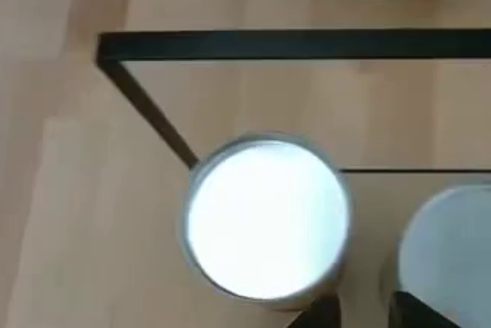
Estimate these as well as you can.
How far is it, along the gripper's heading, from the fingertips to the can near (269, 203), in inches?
3.5 inches
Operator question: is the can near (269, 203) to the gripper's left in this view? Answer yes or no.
Yes
